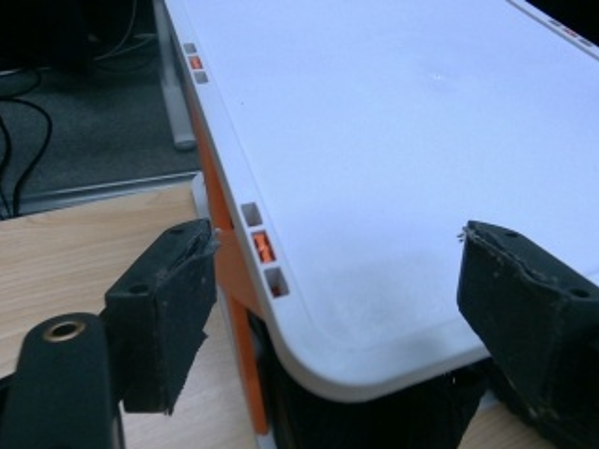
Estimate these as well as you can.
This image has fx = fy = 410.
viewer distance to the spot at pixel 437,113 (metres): 0.186
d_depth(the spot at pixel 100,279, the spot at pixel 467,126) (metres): 0.121
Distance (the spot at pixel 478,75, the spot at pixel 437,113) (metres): 0.049
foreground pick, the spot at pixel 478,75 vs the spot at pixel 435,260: spot at pixel 435,260
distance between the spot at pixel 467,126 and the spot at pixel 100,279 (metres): 0.269
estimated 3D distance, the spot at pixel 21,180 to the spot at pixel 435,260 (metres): 1.413
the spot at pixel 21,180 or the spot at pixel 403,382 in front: spot at pixel 403,382
